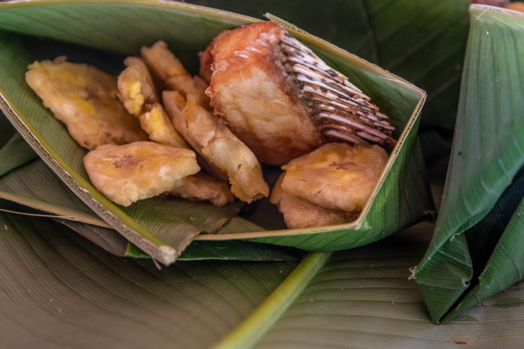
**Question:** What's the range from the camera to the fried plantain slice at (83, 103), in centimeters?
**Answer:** Around 33.3 centimeters.

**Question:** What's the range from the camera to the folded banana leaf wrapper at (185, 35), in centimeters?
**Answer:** Around 34.1 centimeters.

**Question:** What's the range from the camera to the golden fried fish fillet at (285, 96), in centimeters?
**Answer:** Around 29.9 centimeters.

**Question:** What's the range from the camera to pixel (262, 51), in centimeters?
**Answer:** Around 28.4 centimeters.

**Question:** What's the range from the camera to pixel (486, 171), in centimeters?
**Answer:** Around 27.7 centimeters.

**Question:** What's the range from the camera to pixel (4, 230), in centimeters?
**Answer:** Around 32.4 centimeters.

